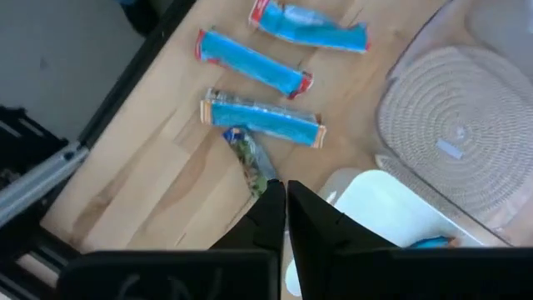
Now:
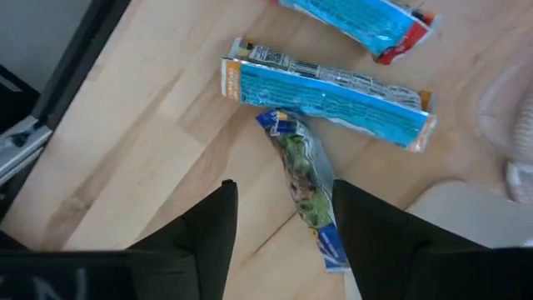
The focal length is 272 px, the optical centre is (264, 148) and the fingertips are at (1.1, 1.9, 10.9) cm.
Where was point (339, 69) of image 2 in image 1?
[267, 103]
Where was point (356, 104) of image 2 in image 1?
[278, 122]
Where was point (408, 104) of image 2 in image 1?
[307, 120]
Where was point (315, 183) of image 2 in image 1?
[258, 170]
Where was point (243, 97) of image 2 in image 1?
[213, 121]
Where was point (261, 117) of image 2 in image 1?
[225, 133]
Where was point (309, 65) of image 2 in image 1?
[249, 101]
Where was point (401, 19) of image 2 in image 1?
[295, 75]
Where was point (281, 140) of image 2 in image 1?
[237, 146]
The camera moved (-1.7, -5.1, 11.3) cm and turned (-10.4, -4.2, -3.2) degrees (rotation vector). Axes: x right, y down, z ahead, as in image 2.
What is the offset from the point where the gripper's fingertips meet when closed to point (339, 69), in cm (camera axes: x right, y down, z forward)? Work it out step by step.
Match in image 1: (267, 103)
Lens distortion: small
Without the rotation = (267, 103) rotated by (10.4, 4.2, 3.2) degrees = (292, 51)
Shift in x = 292 - 339 = -47 px
Pixels from centre = 292 - 264 = 28 px
Depth = (focal length * move right - pixels from centre * move ahead) / shift = (272 * (-1.7) - 28 * 11.3) / (-47) = (-462.4 - 316.4) / (-47) = -778.8 / (-47) = 16.6 cm
Right of the camera = (x - centre x) * depth / focal length = (339 - 264) * 16.6 / 272 = 4.6 cm
Down from the camera = (y - centre y) * depth / focal length = (69 - 148) * 16.6 / 272 = -4.8 cm
From the fingertips = (right, down, depth) - fingertips = (4.6, -4.8, 16.6) - (1.1, 1.9, 10.9) = (3.5, -6.7, 5.7) cm
Between the fingers? no
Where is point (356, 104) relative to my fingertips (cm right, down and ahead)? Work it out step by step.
Match in image 1: (278, 122)
Lens distortion: small
Without the rotation = (278, 122) rotated by (10.4, 4.2, 3.2) degrees = (302, 72)
Shift in x = 302 - 356 = -54 px
Pixels from centre = 302 - 264 = 38 px
Depth = (focal length * move right - pixels from centre * move ahead) / shift = (272 * (-1.7) - 38 * 11.3) / (-54) = (-462.4 - 429.4) / (-54) = -891.8 / (-54) = 16.5 cm
Right of the camera = (x - centre x) * depth / focal length = (356 - 264) * 16.5 / 272 = 5.6 cm
Down from the camera = (y - centre y) * depth / focal length = (104 - 148) * 16.5 / 272 = -2.7 cm
From the fingertips = (right, down, depth) - fingertips = (5.6, -2.7, 16.5) - (1.1, 1.9, 10.9) = (4.5, -4.6, 5.6) cm
Between the fingers? no
